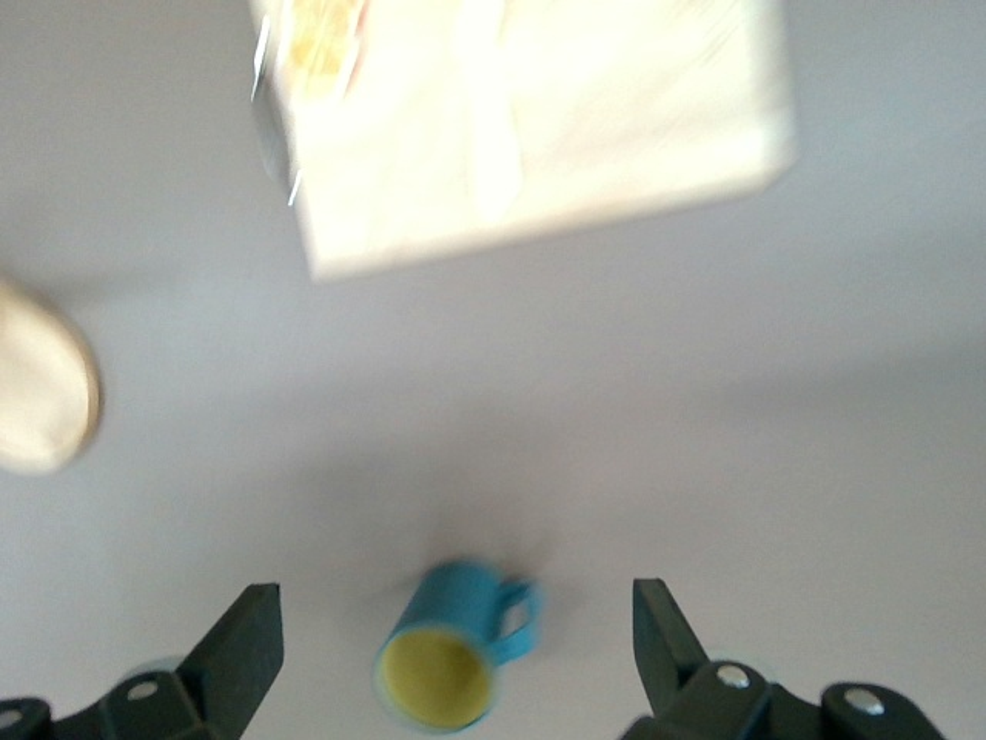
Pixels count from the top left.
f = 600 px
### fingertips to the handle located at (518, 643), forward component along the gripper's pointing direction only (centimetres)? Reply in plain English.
The forward offset of the handle located at (518, 643) from the gripper's fingertips along the gripper's pointing direction is 20.9 centimetres.

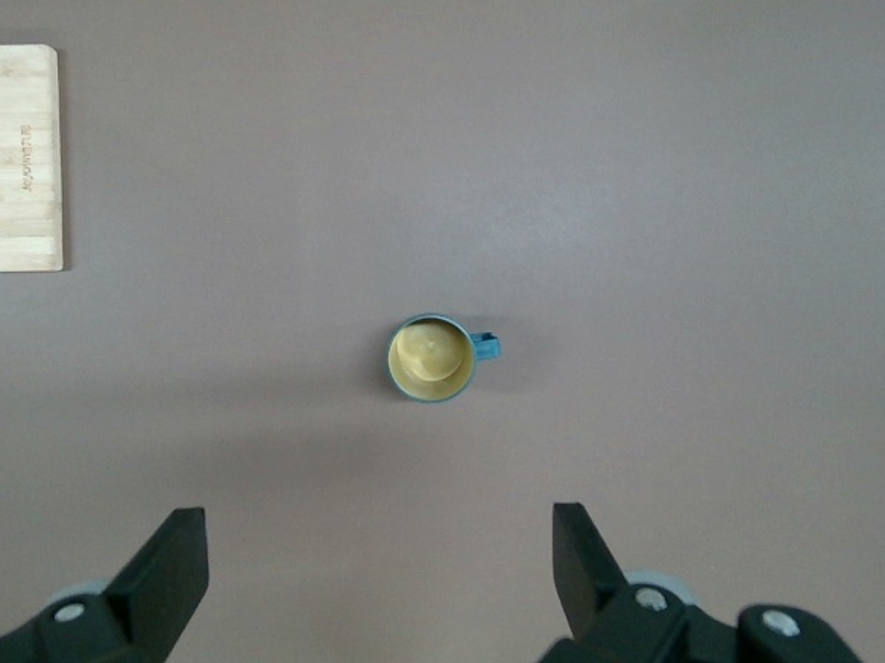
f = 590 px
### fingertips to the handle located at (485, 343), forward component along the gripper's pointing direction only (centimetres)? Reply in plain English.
The forward offset of the handle located at (485, 343) from the gripper's fingertips along the gripper's pointing direction is 42.8 centimetres.

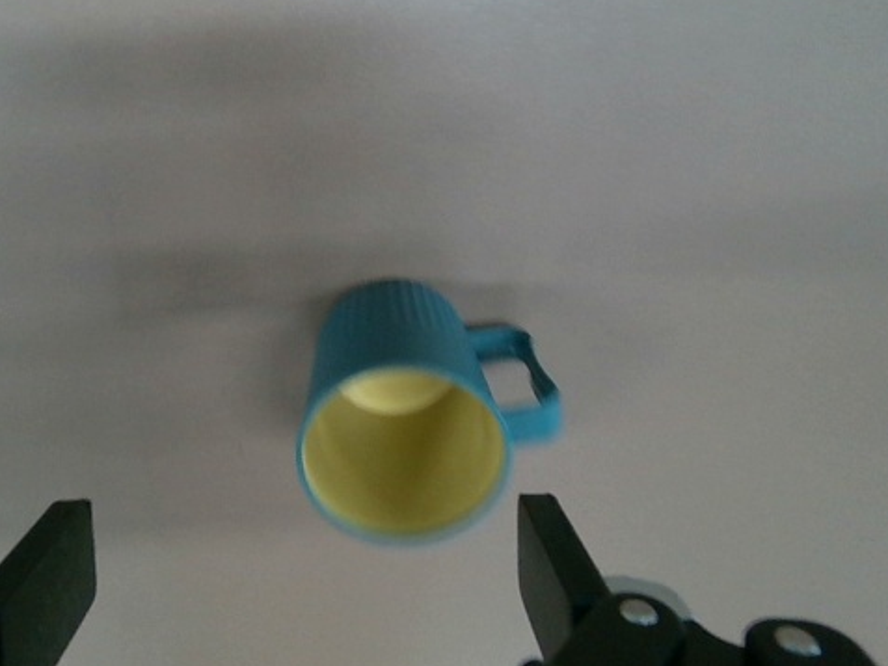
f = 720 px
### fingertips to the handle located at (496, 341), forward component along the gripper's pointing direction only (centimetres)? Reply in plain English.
The forward offset of the handle located at (496, 341) from the gripper's fingertips along the gripper's pointing direction is 19.5 centimetres.

